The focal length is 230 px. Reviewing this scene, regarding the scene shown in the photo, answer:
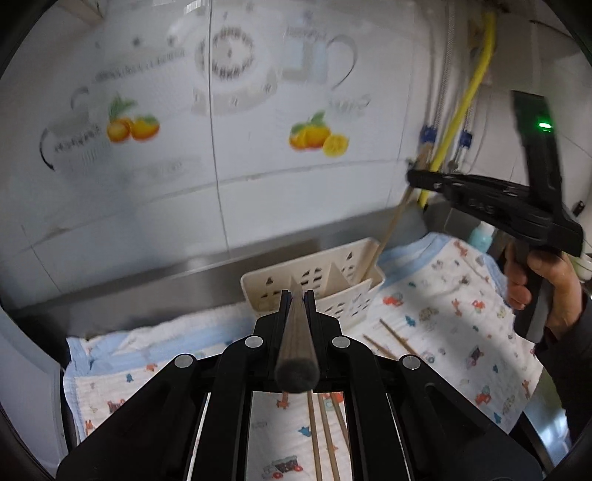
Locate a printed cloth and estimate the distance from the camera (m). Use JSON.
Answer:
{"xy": [444, 315], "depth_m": 0.376}

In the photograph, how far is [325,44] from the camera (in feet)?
0.695

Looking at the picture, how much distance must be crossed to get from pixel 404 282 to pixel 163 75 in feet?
1.762

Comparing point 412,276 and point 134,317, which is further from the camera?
point 412,276

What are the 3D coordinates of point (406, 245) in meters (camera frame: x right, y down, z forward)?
(0.279, 0.017, 0.546)

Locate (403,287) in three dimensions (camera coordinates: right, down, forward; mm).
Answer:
(221, 101, 435)

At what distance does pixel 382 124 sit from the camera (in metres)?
0.329

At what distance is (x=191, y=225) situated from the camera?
0.289m

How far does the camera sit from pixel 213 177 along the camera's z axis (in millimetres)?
265

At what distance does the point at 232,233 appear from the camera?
329 millimetres

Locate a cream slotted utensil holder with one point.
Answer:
(315, 285)

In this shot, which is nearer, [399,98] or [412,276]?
[399,98]

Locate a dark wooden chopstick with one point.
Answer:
(296, 344)

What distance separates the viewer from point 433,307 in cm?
39.1

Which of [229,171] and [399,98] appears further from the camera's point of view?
[399,98]

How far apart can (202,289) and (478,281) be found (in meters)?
0.619

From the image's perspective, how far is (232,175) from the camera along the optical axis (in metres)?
0.277

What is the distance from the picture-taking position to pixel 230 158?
262 mm

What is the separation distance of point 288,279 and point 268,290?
2.9cm

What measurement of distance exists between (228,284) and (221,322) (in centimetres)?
6.9
